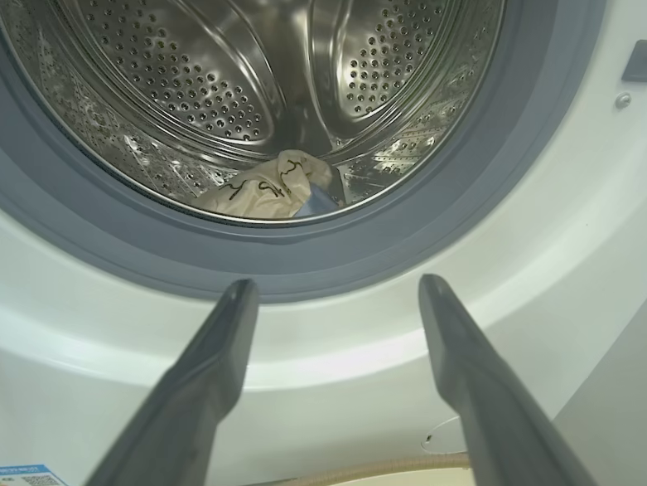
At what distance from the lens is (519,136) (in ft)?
0.70

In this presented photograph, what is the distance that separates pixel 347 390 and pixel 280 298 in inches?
4.15

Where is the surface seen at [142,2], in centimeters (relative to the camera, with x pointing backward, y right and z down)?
(-44.9, -20.7, -27.4)

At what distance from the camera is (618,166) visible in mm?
231

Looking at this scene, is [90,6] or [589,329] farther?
[90,6]

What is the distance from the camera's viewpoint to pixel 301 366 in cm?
31.7

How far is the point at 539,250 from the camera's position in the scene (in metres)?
0.27

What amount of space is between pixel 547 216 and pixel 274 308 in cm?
19.3

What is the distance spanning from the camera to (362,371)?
1.037 ft

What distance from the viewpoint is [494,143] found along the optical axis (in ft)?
0.74

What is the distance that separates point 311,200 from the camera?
0.38 m

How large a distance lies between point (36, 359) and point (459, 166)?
0.29m

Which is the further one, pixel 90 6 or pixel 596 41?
pixel 90 6

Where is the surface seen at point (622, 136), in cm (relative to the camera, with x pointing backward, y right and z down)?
(-21.9, 17.5, -6.2)

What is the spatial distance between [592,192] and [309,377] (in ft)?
0.78

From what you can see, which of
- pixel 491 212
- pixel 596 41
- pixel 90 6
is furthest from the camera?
pixel 90 6

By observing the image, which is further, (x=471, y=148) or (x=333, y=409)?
(x=333, y=409)

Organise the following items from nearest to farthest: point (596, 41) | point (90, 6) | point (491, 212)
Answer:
point (596, 41) → point (491, 212) → point (90, 6)

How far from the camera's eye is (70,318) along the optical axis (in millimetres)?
263

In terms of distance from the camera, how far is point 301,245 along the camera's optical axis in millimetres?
294

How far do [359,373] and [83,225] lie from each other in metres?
0.21

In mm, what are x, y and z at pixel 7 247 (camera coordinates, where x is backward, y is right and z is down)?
(-223, -170, 2)

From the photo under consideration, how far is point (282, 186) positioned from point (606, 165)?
28.7 centimetres
